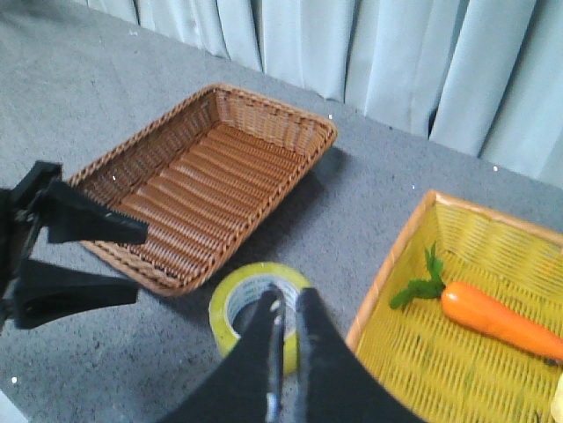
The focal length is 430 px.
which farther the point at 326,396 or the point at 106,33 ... the point at 106,33
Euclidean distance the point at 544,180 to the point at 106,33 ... 90 centimeters
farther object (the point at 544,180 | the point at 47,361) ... the point at 544,180
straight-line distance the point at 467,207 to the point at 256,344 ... 47 centimeters
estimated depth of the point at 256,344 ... 8 centimeters
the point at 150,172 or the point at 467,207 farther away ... the point at 150,172
